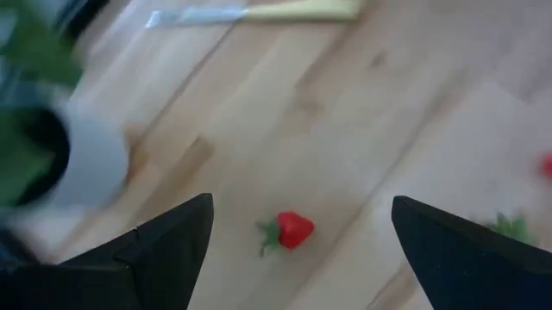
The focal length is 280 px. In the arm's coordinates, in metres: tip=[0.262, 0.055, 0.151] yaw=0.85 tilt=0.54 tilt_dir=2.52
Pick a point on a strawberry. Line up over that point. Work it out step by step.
Strawberry: at (290, 228)
Spot straight below the gripper: (300, 209)
Error right in the picture: about -0.009 m
Error up in the picture: about -0.015 m
Picture right, in the arm's axes = (cos(yaw), sin(yaw)) = (cos(0.85), sin(0.85)) = (0.660, 0.751)
Picture up, in the arm's axes = (-sin(yaw), cos(yaw)) = (-0.751, 0.660)
Move = error right * picture right + error up * picture up = -0.009 * (0.660, 0.751) + (-0.015) * (-0.751, 0.660) = (0.005, -0.017) m
Goal = tip + move = (0.262, 0.055) + (0.005, -0.017) = (0.267, 0.038) m
Distance to move = sqrt(0.005^2 + (-0.017)^2) = 0.018 m
Already lined up (within 0.02 m)? 0.018 < 0.02, so yes
